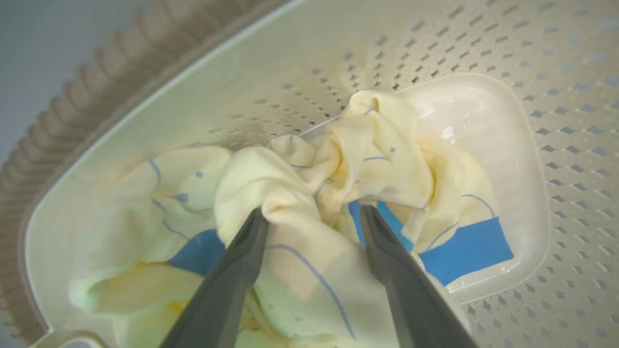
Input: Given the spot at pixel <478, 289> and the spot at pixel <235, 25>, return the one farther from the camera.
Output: spot at pixel <478, 289>
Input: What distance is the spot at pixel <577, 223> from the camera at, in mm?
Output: 129
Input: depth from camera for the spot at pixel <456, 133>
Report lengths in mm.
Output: 152
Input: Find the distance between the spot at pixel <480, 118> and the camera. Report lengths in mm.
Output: 148
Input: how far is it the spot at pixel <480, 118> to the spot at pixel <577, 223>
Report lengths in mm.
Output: 81
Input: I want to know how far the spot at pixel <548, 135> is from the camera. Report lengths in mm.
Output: 124
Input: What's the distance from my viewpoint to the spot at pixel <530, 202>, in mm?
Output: 151
